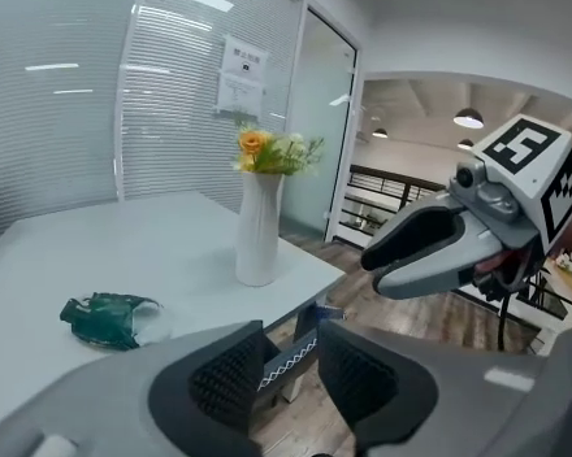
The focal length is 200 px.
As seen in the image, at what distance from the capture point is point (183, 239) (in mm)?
571

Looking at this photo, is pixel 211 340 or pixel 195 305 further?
pixel 195 305

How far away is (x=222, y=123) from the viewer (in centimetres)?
109.0

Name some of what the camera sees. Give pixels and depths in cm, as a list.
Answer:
- chair [285,366]: 20.0 cm

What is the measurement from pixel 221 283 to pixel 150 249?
0.864 feet

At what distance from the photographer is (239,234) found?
1.254ft

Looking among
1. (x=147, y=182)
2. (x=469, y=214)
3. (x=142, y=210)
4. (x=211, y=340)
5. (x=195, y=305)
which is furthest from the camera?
(x=147, y=182)

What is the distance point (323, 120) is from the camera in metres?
1.789

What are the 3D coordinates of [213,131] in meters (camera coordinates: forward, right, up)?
(1.073, -0.437, 0.583)

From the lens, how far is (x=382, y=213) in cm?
224.4

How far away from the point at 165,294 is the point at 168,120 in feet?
3.161

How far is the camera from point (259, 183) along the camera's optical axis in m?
0.336

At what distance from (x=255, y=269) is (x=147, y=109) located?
1019 mm

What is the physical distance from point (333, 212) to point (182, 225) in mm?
1974

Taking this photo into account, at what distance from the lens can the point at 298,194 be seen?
204.6 centimetres

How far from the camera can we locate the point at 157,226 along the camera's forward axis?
63.1cm

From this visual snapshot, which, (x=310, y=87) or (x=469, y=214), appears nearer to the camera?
(x=469, y=214)

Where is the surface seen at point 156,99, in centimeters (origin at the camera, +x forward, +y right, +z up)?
(79.3, -67.0, 66.3)
